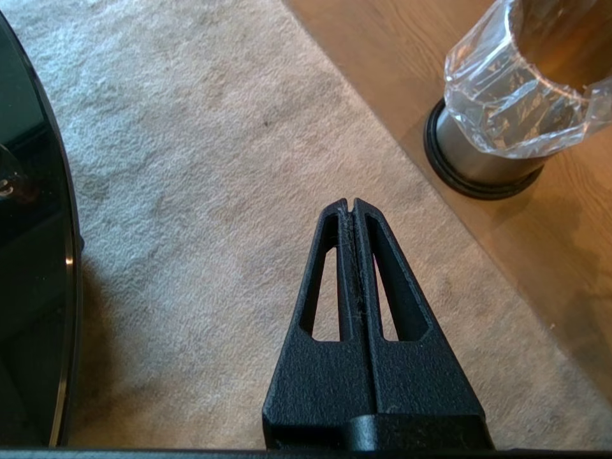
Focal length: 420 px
Report the depth value at the rug at x=212, y=192. Use millimeters. A rough figure will do.

758 mm

What's the camera depth reading for the point at x=255, y=89 in millimeters? A rough figure will do.

814 mm

Judge whether the point at x=394, y=125 lies more than 1600 mm away from the camera. (Y/N)

N

depth from camera for the point at x=127, y=220
Use millimeters. A rough figure will do.

743 mm

How far away does the point at x=176, y=30 sit from the point where this was shot in millimeters? A rough figure will do.

849 mm

If I drew a straight line from the point at x=207, y=380 to the rug at x=212, y=192, how long would it be in millimeters? A rough figure will do.

323 mm

